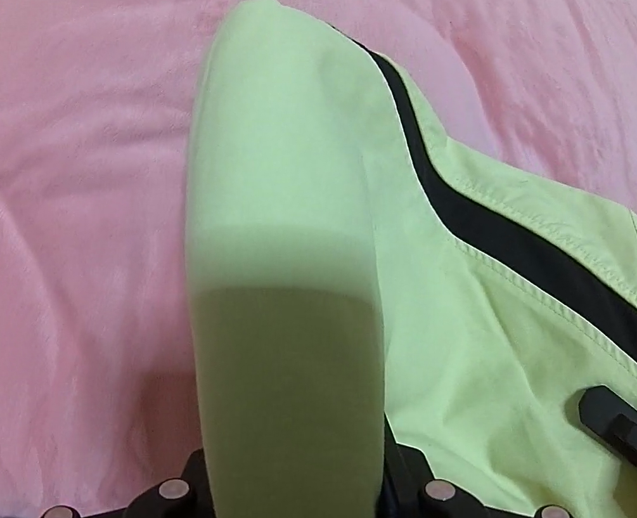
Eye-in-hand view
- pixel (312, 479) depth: 2.7 in
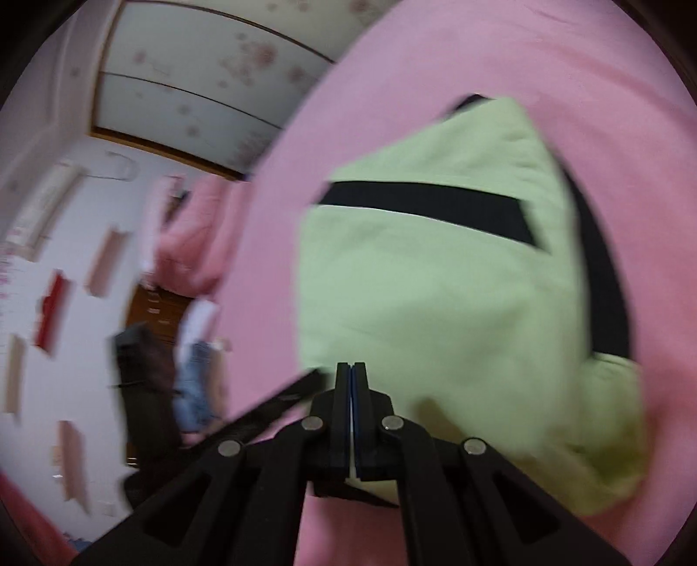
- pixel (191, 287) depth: 50.2 in
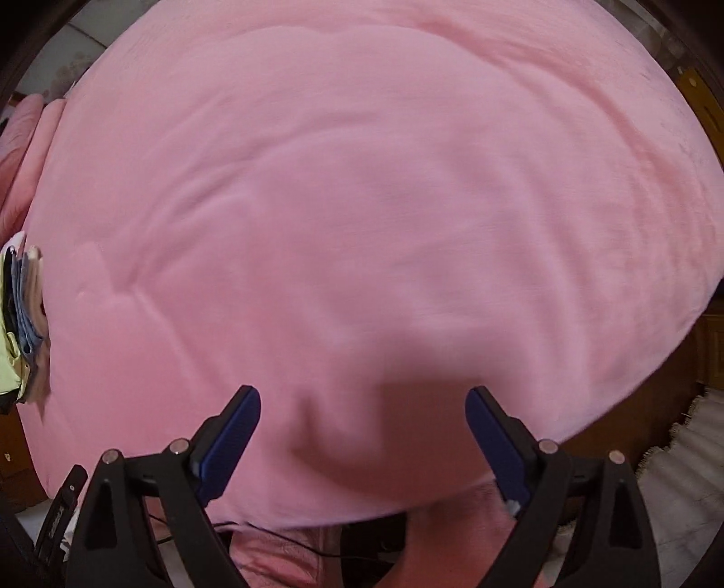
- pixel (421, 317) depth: 6.9 in
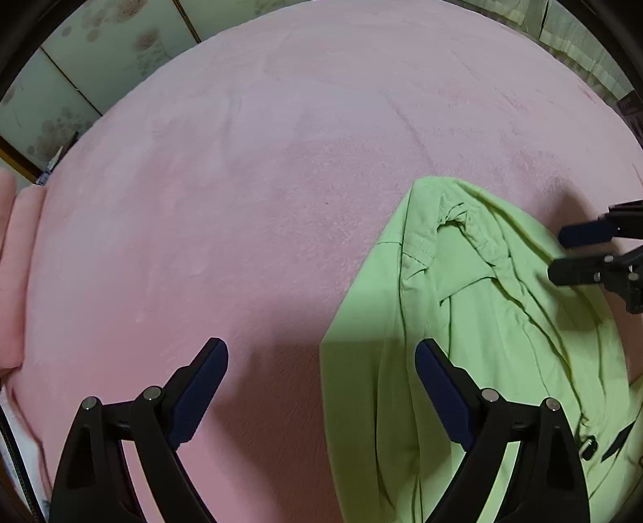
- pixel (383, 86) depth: 7.9 in
